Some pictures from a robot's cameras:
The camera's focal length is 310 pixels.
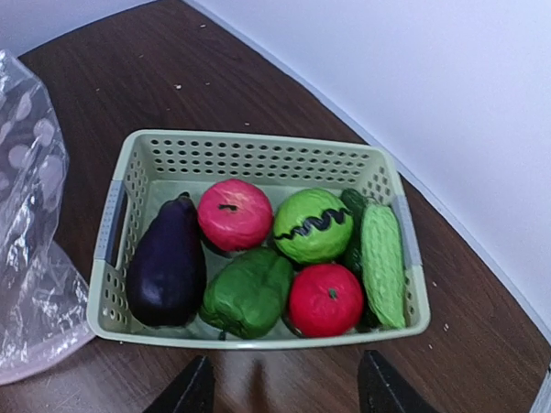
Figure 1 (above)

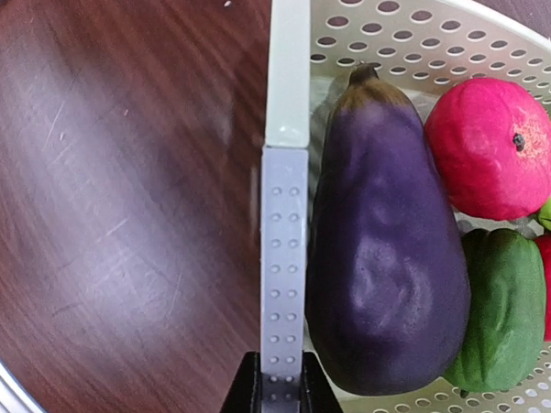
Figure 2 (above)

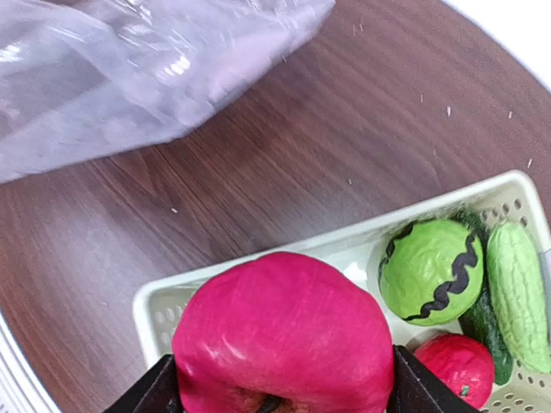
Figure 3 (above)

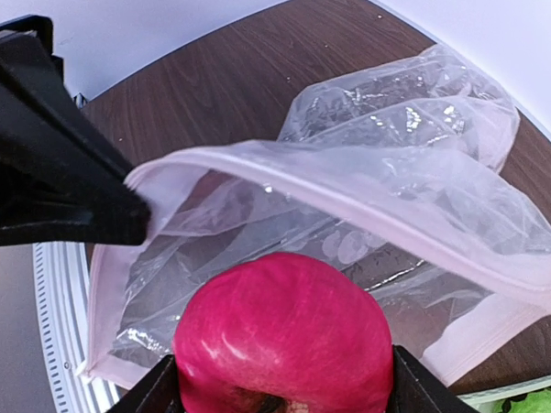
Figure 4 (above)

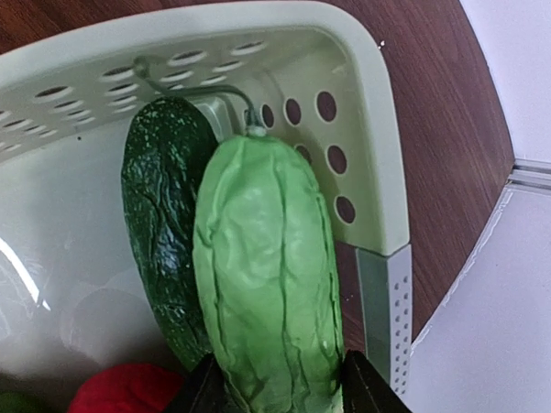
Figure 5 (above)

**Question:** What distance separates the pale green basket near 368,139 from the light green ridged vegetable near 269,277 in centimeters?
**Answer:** 4.0cm.

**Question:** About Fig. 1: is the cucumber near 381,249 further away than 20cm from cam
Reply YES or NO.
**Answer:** YES.

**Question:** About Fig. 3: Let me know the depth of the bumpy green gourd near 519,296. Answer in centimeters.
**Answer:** 16.4cm.

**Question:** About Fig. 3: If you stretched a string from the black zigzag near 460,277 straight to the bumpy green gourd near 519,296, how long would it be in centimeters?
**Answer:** 5.7cm.

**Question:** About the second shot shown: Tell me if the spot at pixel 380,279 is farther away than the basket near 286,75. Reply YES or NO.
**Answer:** YES.

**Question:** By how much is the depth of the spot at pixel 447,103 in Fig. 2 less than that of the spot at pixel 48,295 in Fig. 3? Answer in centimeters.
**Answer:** 15.7cm.

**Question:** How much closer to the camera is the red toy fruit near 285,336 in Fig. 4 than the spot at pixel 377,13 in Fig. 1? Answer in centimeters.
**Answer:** 28.0cm.

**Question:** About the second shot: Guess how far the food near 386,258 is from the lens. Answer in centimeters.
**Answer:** 9.4cm.

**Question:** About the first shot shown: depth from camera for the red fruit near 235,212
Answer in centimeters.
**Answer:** 29.1cm.

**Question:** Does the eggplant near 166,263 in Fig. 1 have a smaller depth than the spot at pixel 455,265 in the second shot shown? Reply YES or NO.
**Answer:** NO.

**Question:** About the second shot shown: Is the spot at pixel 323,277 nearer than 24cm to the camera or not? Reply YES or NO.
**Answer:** YES.

